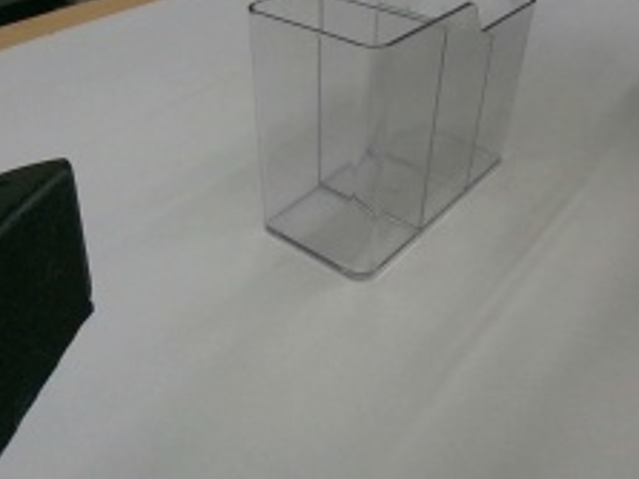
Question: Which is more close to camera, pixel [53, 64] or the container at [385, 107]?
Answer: the container at [385, 107]

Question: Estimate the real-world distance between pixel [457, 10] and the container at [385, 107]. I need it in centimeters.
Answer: approximately 4.8 cm

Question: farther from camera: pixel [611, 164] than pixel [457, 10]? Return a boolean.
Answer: true

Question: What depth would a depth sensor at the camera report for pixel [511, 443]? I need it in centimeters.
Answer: approximately 20.0 cm

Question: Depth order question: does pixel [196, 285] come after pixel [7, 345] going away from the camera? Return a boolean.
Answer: true

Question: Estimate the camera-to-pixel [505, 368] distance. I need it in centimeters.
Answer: approximately 22.3 cm

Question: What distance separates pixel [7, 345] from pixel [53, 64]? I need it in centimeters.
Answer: approximately 40.4 cm

